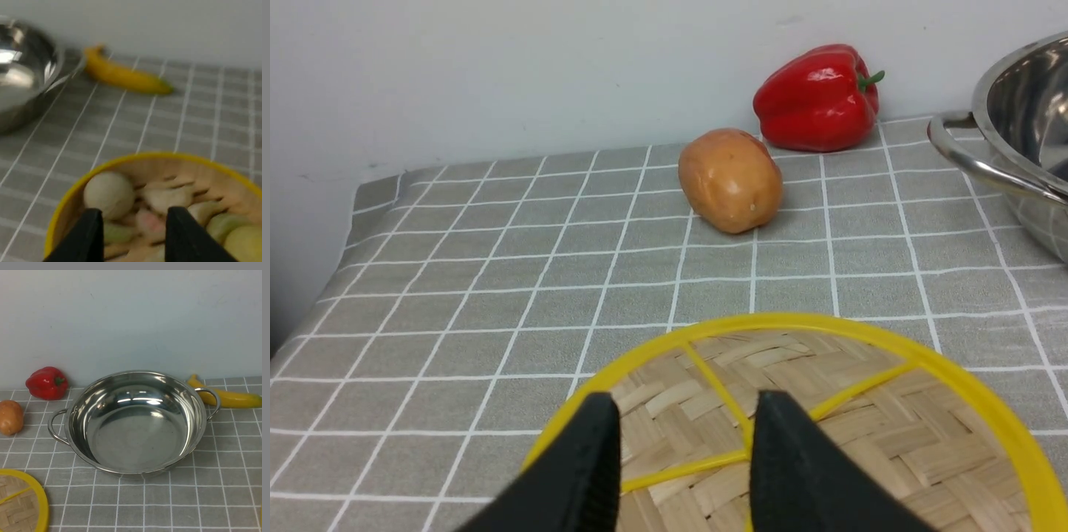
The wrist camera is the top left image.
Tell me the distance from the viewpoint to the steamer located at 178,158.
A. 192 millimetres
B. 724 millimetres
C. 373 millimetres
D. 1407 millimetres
C
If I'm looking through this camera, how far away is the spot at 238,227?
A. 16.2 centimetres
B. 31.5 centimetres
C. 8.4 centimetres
B
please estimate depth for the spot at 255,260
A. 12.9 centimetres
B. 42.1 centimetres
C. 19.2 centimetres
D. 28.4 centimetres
D
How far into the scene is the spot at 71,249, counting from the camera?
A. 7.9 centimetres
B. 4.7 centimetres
A
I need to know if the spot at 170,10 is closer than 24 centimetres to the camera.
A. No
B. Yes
A
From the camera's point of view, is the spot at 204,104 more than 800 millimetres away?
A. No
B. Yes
A
